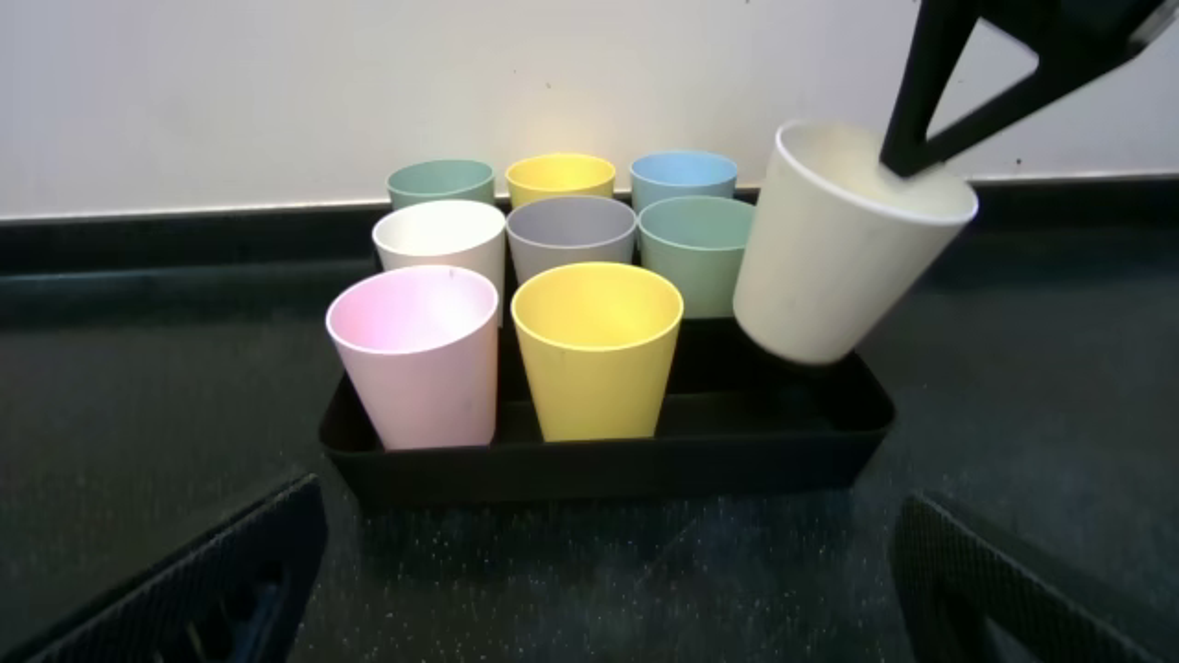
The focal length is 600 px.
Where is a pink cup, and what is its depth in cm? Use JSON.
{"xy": [411, 319], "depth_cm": 29.6}
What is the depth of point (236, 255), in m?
0.52
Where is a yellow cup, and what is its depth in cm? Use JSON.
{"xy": [595, 310], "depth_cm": 30.2}
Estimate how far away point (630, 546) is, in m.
0.27
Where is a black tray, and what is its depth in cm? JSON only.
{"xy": [739, 417], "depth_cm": 33.6}
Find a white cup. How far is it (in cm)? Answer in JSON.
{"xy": [853, 223], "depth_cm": 20.1}
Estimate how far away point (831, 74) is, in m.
0.47
